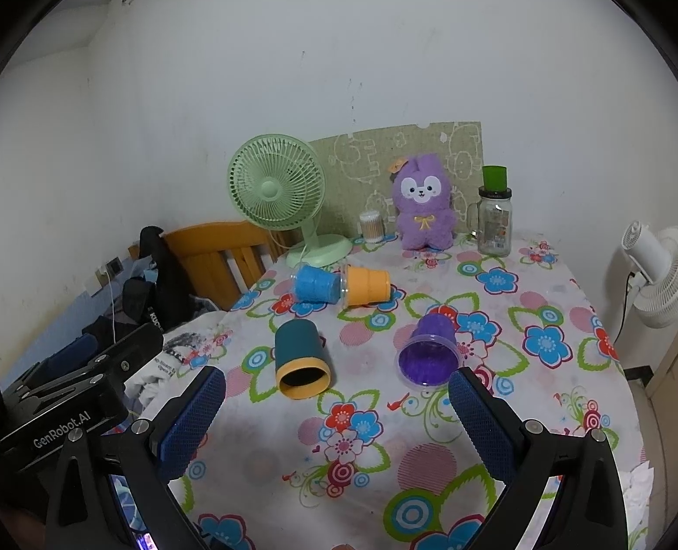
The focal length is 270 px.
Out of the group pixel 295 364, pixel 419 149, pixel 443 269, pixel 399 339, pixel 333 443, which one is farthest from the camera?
pixel 419 149

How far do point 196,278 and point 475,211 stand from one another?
1.04m

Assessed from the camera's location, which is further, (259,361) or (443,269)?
(443,269)

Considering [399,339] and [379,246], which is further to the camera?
[379,246]

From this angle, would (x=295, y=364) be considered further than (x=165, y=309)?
No

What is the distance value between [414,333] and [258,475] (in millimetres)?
240

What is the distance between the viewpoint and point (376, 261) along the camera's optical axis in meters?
0.59

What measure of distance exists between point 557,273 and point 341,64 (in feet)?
2.19

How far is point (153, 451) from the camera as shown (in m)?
0.05

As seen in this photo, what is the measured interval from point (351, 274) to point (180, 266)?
0.87m

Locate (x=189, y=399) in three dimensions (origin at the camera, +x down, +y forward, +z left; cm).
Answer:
(4.3, 7.6, 5.3)

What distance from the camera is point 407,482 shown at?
0.19 metres

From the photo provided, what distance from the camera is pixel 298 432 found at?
0.27 meters

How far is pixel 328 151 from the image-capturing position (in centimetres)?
64.4

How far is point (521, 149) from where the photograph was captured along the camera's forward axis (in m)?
0.48

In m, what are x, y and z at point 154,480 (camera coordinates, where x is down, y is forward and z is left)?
(0.049, 0.039, 0.046)

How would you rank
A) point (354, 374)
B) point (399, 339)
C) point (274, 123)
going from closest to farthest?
point (354, 374), point (399, 339), point (274, 123)

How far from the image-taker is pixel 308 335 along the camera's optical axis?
0.35 m

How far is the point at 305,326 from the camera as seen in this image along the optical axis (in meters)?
0.36

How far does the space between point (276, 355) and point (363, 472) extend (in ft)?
0.60

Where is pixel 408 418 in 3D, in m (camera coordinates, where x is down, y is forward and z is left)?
(0.155, 0.254, -0.076)

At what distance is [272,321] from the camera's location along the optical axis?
1.567ft

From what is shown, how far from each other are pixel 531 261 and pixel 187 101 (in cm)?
106.4
